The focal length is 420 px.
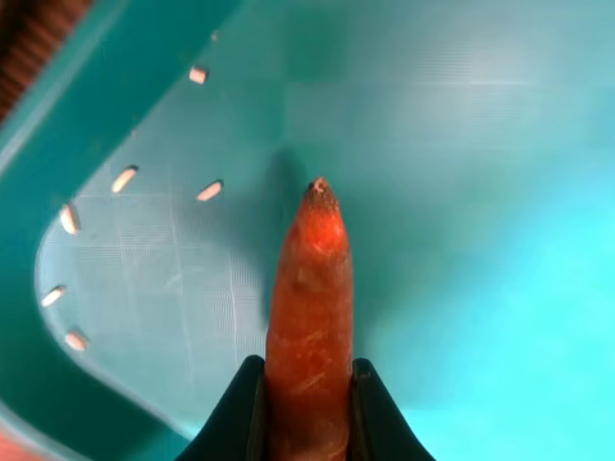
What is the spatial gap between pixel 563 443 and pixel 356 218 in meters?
0.102

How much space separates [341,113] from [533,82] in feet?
0.133

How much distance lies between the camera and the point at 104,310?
0.110 meters

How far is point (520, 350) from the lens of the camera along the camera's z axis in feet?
0.376

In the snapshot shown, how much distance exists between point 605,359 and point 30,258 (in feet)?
0.508

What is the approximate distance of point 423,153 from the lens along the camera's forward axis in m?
0.093

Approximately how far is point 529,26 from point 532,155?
27 millimetres

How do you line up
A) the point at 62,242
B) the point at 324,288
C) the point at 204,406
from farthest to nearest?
the point at 204,406, the point at 62,242, the point at 324,288

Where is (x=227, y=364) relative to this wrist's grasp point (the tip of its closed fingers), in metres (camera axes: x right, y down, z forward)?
(-0.022, 0.004, 0.022)

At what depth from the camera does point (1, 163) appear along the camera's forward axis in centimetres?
8.6

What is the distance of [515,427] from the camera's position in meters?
0.126

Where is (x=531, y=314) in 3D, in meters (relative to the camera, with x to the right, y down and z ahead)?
(0.059, 0.022, 0.110)

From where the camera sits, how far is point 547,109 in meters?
0.088

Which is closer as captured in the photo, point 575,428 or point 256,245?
point 256,245

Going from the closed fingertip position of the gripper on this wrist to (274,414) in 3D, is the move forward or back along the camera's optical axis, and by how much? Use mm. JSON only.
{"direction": "back", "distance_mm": 17}

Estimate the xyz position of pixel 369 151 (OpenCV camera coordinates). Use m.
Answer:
(0.014, -0.018, 0.093)

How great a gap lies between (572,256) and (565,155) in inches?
1.06

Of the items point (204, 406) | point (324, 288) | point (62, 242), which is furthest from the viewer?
point (204, 406)

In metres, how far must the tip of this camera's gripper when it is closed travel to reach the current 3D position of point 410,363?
0.037

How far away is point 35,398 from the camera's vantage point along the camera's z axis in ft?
0.364

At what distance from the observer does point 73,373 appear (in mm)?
116

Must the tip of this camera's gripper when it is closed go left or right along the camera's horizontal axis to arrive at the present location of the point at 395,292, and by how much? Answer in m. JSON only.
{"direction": "right", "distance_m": 0.024}

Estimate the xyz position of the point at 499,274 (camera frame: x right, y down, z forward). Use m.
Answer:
(0.049, 0.011, 0.105)

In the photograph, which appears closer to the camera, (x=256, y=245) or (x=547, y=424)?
(x=256, y=245)

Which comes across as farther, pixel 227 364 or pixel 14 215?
pixel 227 364

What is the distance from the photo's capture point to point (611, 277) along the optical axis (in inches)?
4.14

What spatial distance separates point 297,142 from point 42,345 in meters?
0.087
